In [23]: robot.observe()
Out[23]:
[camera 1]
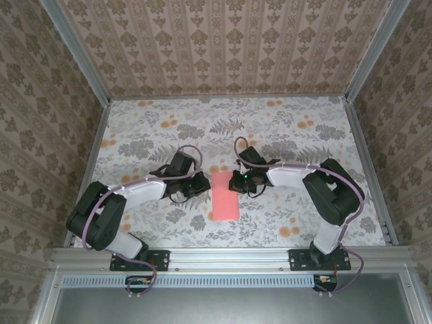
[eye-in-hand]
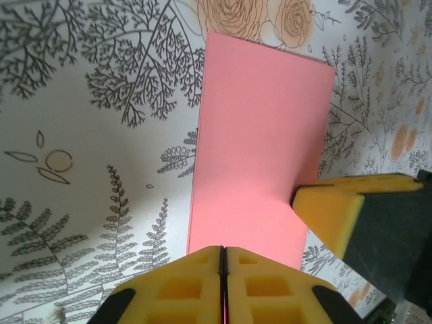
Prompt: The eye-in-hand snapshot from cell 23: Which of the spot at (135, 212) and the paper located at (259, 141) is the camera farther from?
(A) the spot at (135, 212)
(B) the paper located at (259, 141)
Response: B

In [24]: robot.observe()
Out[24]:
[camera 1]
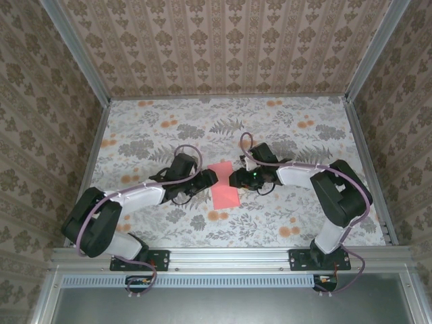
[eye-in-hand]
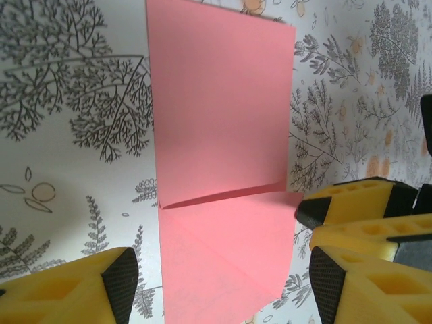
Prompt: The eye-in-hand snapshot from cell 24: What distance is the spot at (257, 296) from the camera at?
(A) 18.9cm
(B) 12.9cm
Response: A

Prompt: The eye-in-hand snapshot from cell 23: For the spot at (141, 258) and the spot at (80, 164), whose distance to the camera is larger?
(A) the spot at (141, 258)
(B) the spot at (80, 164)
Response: A

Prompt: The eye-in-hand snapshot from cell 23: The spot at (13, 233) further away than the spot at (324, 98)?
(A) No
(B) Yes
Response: A

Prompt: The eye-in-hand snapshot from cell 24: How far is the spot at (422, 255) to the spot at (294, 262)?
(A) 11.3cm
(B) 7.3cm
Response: A

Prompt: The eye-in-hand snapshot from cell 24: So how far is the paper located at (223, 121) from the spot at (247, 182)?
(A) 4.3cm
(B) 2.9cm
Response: A

